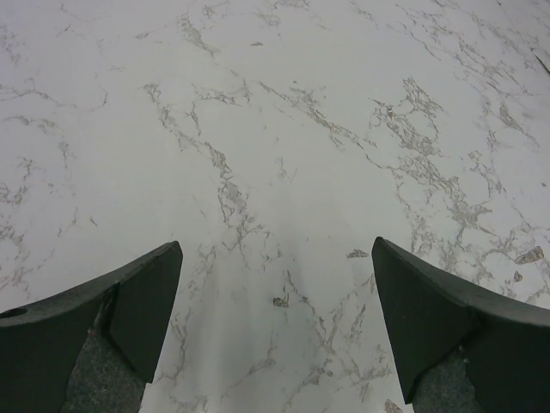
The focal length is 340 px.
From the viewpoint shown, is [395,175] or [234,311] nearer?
[234,311]

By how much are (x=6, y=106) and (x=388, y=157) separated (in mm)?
311

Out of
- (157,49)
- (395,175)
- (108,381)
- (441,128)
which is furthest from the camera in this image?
(157,49)

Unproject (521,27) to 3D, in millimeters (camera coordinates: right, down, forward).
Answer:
(271, -202, 375)

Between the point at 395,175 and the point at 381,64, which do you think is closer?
the point at 395,175

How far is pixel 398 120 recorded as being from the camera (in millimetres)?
292

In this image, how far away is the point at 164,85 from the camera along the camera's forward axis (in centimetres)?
29.2

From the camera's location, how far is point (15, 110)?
0.267 m

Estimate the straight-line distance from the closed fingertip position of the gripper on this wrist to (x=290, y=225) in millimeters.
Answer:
87

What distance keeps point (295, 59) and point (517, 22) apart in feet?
0.893

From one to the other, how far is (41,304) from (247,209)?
6.41 inches

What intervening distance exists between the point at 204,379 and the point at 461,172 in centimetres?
24.1

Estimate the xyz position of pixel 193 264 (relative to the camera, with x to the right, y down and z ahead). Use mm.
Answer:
(-55, 37, 217)

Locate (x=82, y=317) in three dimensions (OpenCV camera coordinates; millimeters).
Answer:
(-45, 25, 76)

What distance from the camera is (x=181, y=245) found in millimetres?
223

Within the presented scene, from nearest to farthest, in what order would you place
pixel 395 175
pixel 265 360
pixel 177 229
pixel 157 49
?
pixel 265 360 → pixel 177 229 → pixel 395 175 → pixel 157 49

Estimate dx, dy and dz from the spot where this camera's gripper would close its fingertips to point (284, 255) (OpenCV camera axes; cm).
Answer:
(0.5, 1.3, 7.6)

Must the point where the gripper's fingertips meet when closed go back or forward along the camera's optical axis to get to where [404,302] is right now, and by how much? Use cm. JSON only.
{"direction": "back", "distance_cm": 3.5}

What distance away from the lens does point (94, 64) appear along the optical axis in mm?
298

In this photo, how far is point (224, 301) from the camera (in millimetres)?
207

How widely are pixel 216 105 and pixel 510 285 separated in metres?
0.258

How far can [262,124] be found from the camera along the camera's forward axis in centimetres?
27.9

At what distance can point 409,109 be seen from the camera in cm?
29.9

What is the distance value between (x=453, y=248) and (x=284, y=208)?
0.401ft

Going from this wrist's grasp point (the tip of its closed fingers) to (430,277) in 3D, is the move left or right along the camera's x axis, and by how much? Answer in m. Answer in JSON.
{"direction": "right", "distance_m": 0.047}

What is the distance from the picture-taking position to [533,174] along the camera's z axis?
274 millimetres

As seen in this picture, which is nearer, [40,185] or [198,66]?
[40,185]
